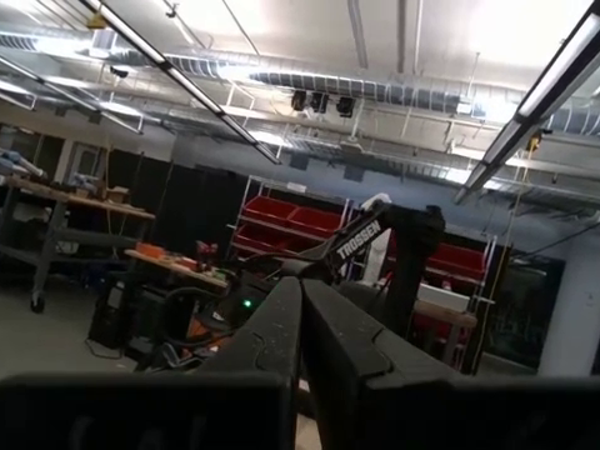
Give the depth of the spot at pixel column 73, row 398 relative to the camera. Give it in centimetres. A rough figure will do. 3 cm
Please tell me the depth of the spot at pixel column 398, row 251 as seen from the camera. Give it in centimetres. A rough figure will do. 74 cm
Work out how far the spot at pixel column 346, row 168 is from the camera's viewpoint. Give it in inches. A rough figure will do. 202 in
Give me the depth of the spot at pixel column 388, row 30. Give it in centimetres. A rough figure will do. 320 cm
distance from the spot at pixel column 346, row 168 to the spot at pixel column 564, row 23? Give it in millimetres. 2699 mm
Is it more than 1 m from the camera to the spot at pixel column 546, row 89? Yes
